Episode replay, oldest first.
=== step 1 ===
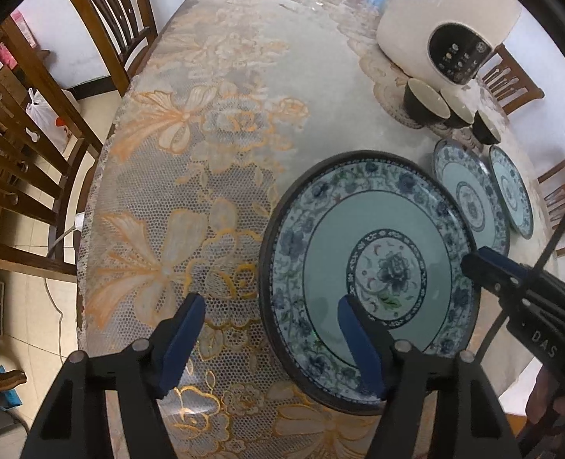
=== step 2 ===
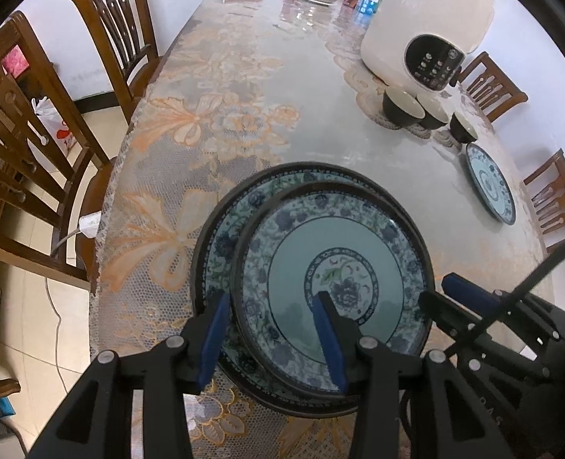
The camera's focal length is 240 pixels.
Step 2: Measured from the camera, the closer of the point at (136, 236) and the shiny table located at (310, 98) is the point at (136, 236).
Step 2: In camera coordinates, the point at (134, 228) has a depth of 16.7 cm.
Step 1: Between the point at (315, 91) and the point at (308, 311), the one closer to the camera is the point at (308, 311).
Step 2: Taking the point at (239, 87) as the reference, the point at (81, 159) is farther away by 15.1 cm.
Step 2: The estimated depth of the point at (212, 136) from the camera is 21.6 cm.
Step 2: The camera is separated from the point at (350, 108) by 28.0 cm.
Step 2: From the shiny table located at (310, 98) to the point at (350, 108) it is 5.5 cm.
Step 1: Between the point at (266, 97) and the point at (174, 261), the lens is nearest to the point at (174, 261).
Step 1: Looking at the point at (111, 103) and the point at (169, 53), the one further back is the point at (111, 103).
